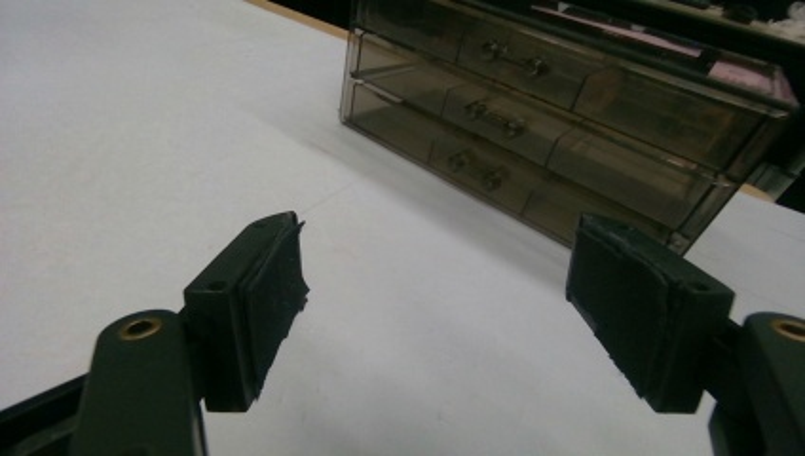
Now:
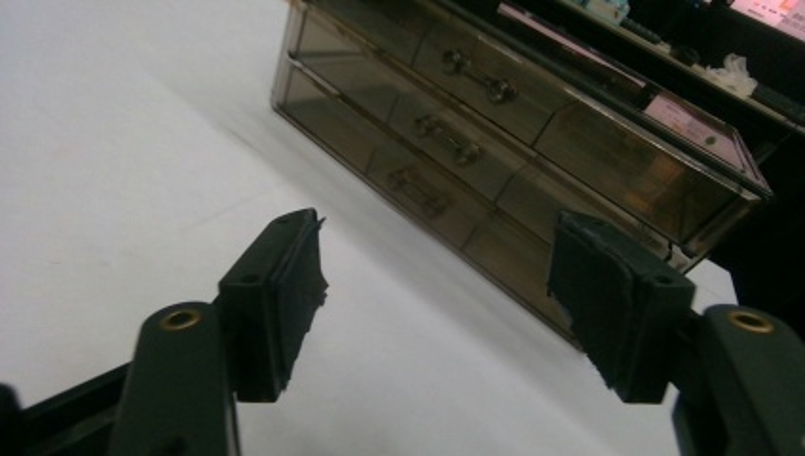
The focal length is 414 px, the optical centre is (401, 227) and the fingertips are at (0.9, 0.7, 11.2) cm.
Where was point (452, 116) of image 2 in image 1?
[499, 99]
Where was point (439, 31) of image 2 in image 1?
[476, 29]
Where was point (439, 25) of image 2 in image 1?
[475, 25]
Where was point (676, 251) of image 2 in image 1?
[721, 178]
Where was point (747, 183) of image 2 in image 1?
[774, 102]
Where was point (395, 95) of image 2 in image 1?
[446, 90]
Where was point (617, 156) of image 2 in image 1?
[653, 105]
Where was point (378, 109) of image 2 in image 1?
[433, 105]
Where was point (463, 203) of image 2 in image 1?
[518, 174]
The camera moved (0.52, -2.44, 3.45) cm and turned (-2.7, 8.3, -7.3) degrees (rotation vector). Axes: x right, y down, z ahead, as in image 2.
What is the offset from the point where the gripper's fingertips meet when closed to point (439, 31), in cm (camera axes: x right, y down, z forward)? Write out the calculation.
In image 1: (476, 29)
Lens distortion: small
Without the rotation = (476, 29) rotated by (2.7, -8.3, 7.3) degrees = (442, 16)
Parallax in y = 16 - 31 = -15 px
Pixels from centre = 16 - 227 = -211 px
Depth = (focal length * move down - pixels from centre * move ahead) / parallax = (414 * (-2.44) - (-211) * 3.45) / (-15) = (-1010.16 - (-727.95)) / (-15) = -282.21 / (-15) = 18.8 cm
Right of the camera = (x - centre x) * depth / focal length = (439 - 401) * 18.8 / 414 = 1.7 cm
Down from the camera = (y - centre y) * depth / focal length = (31 - 227) * 18.8 / 414 = -8.9 cm
Offset = (right, down, depth) - fingertips = (1.7, -8.9, 18.8) - (0.9, 0.7, 11.2) = (0.8, -9.6, 7.6) cm
Would the fingertips close on that exact spot? no
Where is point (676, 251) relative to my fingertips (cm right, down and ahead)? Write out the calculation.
In image 1: (721, 178)
Lens distortion: small
Without the rotation = (721, 178) rotated by (2.7, -8.3, 7.3) degrees = (640, 198)
Parallax in y = 198 - 251 = -53 px
Pixels from centre = 198 - 227 = -29 px
Depth = (focal length * move down - pixels from centre * move ahead) / parallax = (414 * (-2.44) - (-29) * 3.45) / (-53) = (-1010.16 - (-100.05)) / (-53) = -910.11 / (-53) = 17.2 cm
Right of the camera = (x - centre x) * depth / focal length = (676 - 401) * 17.2 / 414 = 11.4 cm
Down from the camera = (y - centre y) * depth / focal length = (251 - 227) * 17.2 / 414 = 1.0 cm
Offset = (right, down, depth) - fingertips = (11.4, 1.0, 17.2) - (0.9, 0.7, 11.2) = (10.5, 0.3, 6.0) cm
Would the fingertips close on that exact spot? no
